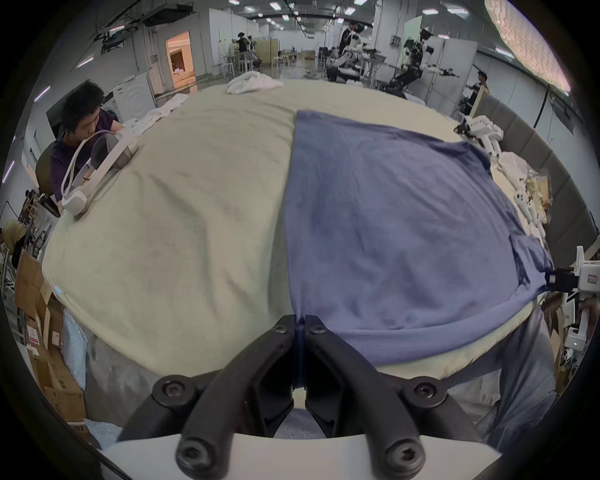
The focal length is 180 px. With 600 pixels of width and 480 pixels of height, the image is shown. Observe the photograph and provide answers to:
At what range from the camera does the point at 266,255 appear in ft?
0.566

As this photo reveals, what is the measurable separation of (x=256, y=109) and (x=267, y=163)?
279 millimetres

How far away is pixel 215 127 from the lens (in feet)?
1.068

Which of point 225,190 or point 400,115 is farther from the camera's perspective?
point 400,115

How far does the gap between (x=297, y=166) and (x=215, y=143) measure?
0.184 meters

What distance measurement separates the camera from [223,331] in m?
0.132

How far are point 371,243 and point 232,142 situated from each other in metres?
0.291

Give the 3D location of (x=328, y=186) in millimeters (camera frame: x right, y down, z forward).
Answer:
(36, -70, 219)

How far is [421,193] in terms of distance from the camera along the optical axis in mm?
227

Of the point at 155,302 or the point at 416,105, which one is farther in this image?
the point at 416,105

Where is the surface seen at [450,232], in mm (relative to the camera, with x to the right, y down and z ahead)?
(211, -11, 191)

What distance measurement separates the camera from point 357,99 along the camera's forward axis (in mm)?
501

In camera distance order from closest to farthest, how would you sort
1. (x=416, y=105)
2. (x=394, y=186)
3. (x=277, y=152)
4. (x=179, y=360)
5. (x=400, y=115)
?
1. (x=179, y=360)
2. (x=394, y=186)
3. (x=277, y=152)
4. (x=400, y=115)
5. (x=416, y=105)

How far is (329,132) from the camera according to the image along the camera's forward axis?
30.6 cm

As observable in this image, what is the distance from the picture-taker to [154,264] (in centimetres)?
15.7

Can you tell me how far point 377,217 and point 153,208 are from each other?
30.6 cm

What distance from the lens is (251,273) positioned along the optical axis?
16.1cm

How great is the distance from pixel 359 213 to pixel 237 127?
0.319 metres

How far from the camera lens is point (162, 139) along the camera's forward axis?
319 millimetres

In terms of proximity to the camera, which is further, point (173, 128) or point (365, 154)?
point (173, 128)

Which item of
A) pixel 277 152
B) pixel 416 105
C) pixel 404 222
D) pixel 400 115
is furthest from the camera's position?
pixel 416 105

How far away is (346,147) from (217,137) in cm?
25.2

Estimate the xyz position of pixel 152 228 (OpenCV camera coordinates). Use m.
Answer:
(-0.195, -0.016, 0.181)
